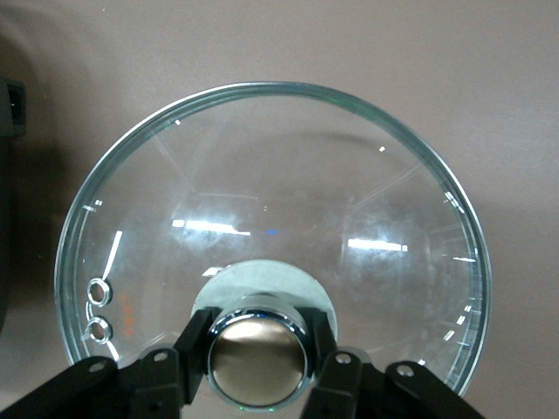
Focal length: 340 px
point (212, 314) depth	6.2 in
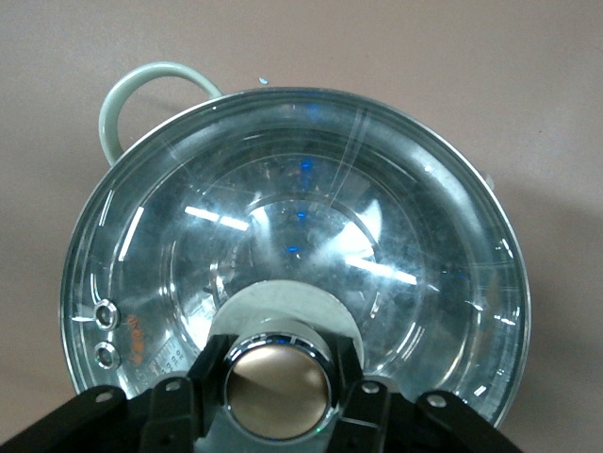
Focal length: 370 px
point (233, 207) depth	7.4 in
